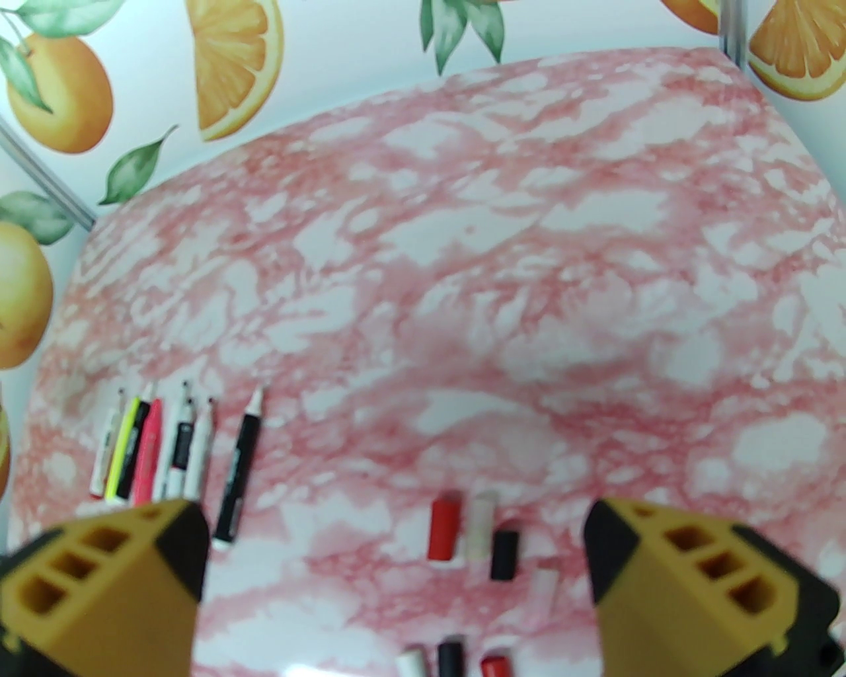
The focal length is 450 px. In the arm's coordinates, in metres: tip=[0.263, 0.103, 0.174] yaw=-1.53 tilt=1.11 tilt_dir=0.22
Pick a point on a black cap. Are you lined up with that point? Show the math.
Black cap: at (506, 541)
Where the gripper would land if lowered vertically: (501, 557)
Error right in the image ≈ 0.004 m
Error up in the image ≈ 0.009 m
Image right, in the arm's axes = (cos(yaw), sin(yaw)) = (cos(-1.53), sin(-1.53)) = (0.041, -0.999)
Image up, in the arm's axes = (-sin(yaw), cos(yaw)) = (0.999, 0.041)
Move = error right × image right + error up × image up = 0.004 × (0.041, -0.999) + 0.009 × (0.999, 0.041) = (0.009, -0.004) m
New position = tip + move = (0.263, 0.103) + (0.009, -0.004) = (0.272, 0.099) m
Length of the move = √(0.009² + (-0.004)²) = 0.010 m
Lined up (within 0.02 m)? 0.010 < 0.02, so yes
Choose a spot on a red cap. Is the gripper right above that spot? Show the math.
Red cap: at (445, 511)
Where the gripper would land if lowered vertically: (501, 557)
Error right in the image ≈ -0.031 m
Error up in the image ≈ 0.031 m
Image right, in the arm's axes = (cos(yaw), sin(yaw)) = (cos(-1.53), sin(-1.53)) = (0.041, -0.999)
Image up, in the arm's axes = (-sin(yaw), cos(yaw)) = (0.999, 0.041)
Move = error right × image right + error up × image up = -0.031 × (0.041, -0.999) + 0.031 × (0.999, 0.041) = (0.030, 0.032) m
New position = tip + move = (0.263, 0.103) + (0.030, 0.032) = (0.293, 0.135) m
Length of the move = √(0.030² + 0.032²) = 0.044 m
Lined up (within 0.02 m)? 0.044 ≥ 0.02, so no
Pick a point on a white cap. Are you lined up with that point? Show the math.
White cap: at (410, 661)
Where the gripper would land if lowered vertically: (501, 557)
Error right in the image ≈ -0.056 m
Error up in the image ≈ -0.066 m
Image right, in the arm's axes = (cos(yaw), sin(yaw)) = (cos(-1.53), sin(-1.53)) = (0.041, -0.999)
Image up, in the arm's axes = (-sin(yaw), cos(yaw)) = (0.999, 0.041)
Move = error right × image right + error up × image up = -0.056 × (0.041, -0.999) + (-0.066) × (0.999, 0.041) = (-0.068, 0.053) m
New position = tip + move = (0.263, 0.103) + (-0.068, 0.053) = (0.195, 0.156) m
Length of the move = √((-0.068)² + 0.053²) = 0.086 m
Lined up (within 0.02 m)? 0.086 ≥ 0.02, so no
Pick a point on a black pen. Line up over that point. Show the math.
Black pen: at (245, 447)
Where the gripper would land if lowered vertically: (501, 557)
Error right in the image ≈ -0.185 m
Error up in the image ≈ 0.086 m
Image right, in the arm's axes = (cos(yaw), sin(yaw)) = (cos(-1.53), sin(-1.53)) = (0.041, -0.999)
Image up, in the arm's axes = (-sin(yaw), cos(yaw)) = (0.999, 0.041)
Move = error right × image right + error up × image up = -0.185 × (0.041, -0.999) + 0.086 × (0.999, 0.041) = (0.078, 0.188) m
New position = tip + move = (0.263, 0.103) + (0.078, 0.188) = (0.341, 0.291) m
Length of the move = √(0.078² + 0.188²) = 0.204 m
Lined up to begin with (within 0.02 m)? 0.204 ≥ 0.02, so no
